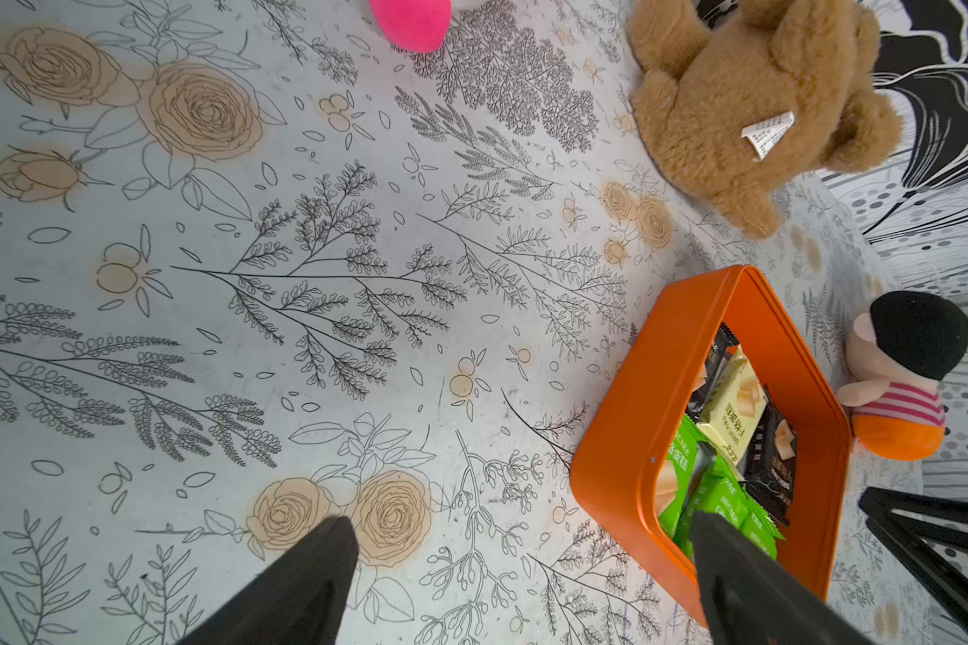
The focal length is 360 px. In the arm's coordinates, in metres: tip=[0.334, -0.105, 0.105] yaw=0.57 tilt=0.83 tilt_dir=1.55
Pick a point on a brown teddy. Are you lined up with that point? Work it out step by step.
Brown teddy: pixel (757, 111)
Going straight down, the gripper lands at: (411, 469)
Offset right in the picture ~ 0.191 m
Offset up in the picture ~ 0.203 m
Picture right, in the arm's axes = (cos(yaw), sin(yaw)) = (cos(0.57), sin(0.57)) = (0.842, 0.540)
Picture up, in the arm's axes = (-sin(yaw), cos(yaw)) = (-0.540, 0.842)
Move = offset right * picture right + offset up * picture up = 0.191 * (0.842, 0.540) + 0.203 * (-0.540, 0.842) = (0.051, 0.274) m
New position = tip + move = (0.334, -0.105) + (0.051, 0.274) = (0.385, 0.169) m
Length of the move = sqrt(0.051**2 + 0.274**2) = 0.279 m
Lined up (within 0.02 m)? 0.279 >= 0.02, so no
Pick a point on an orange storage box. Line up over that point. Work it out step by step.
Orange storage box: pixel (623, 447)
Going straight down, the gripper lands at: (411, 469)
Offset right in the picture ~ 0.107 m
Offset up in the picture ~ 0.006 m
Picture right, in the arm's axes = (cos(yaw), sin(yaw)) = (cos(0.57), sin(0.57)) = (0.842, 0.540)
Picture up, in the arm's axes = (-sin(yaw), cos(yaw)) = (-0.540, 0.842)
Move = offset right * picture right + offset up * picture up = 0.107 * (0.842, 0.540) + 0.006 * (-0.540, 0.842) = (0.087, 0.063) m
New position = tip + move = (0.334, -0.105) + (0.087, 0.063) = (0.421, -0.042) m
Length of the move = sqrt(0.087**2 + 0.063**2) = 0.107 m
Lined up to begin with (within 0.02 m)? 0.107 >= 0.02, so no
